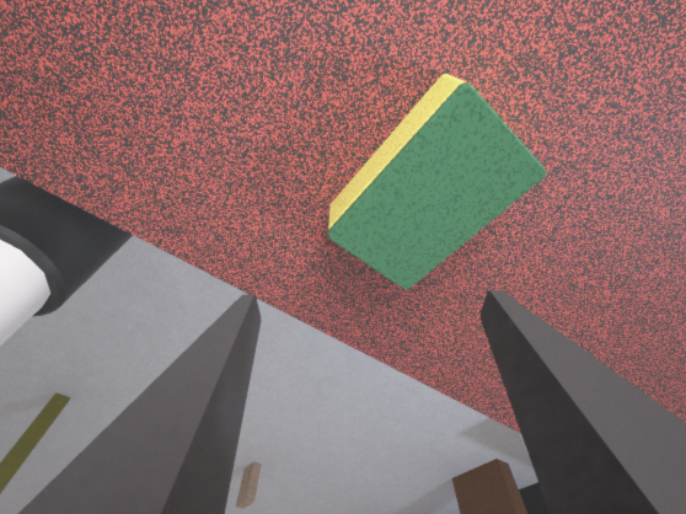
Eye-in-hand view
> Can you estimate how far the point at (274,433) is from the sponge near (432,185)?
194.5 centimeters
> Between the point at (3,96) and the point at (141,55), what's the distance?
8.5 centimeters
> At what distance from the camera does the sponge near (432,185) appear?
16.6 centimeters
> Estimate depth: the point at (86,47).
16.7 centimeters
